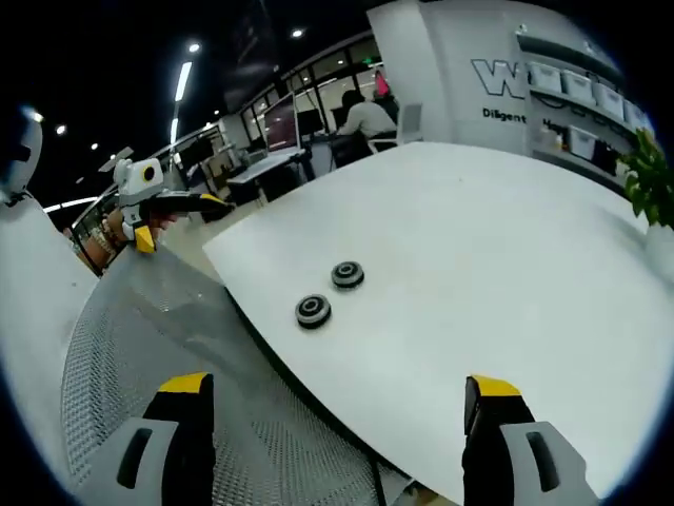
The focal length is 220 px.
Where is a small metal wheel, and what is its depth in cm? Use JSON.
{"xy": [312, 310], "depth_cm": 24.8}
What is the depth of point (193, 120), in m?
3.259
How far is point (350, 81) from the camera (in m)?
2.788
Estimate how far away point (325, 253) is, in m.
0.364
